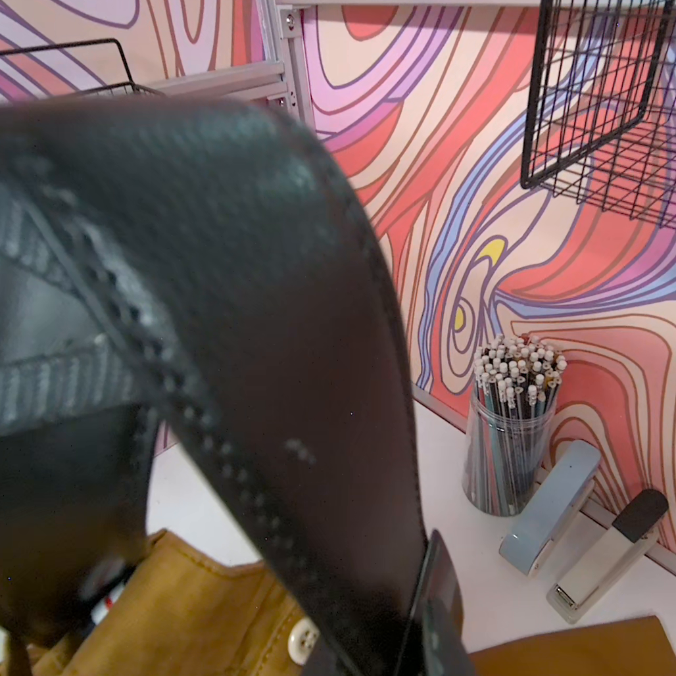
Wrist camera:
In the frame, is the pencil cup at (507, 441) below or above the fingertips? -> above
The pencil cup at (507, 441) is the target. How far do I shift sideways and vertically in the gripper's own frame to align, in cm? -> 11.3 cm to the right / 16.8 cm down
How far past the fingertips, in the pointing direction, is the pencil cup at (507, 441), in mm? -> 308 mm
